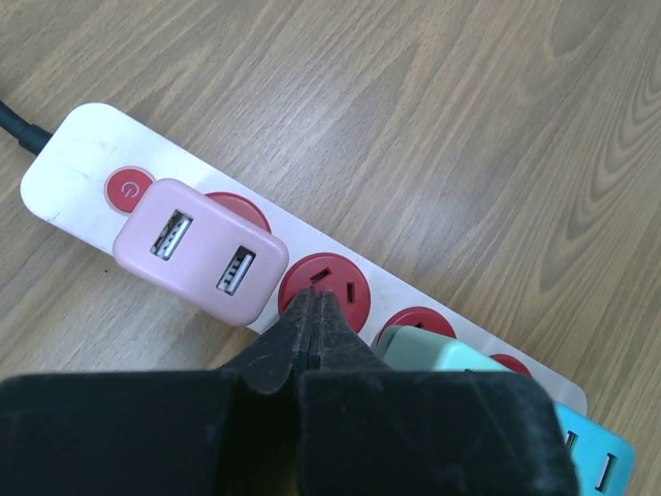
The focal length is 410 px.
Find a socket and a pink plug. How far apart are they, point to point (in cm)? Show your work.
Socket: at (83, 155), depth ≈ 13.7 cm
Pink plug: at (201, 253), depth ≈ 10.1 cm
Gap across the image ≈ 6.3 cm
Depth gap = 13.7 - 10.1 = 3.6 cm
Straight-line distance = √(gap across the image² + depth gap²) = √(6.3² + 3.6²) = 7.3 cm
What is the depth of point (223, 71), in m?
0.181
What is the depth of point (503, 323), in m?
0.212
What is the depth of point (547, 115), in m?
0.229
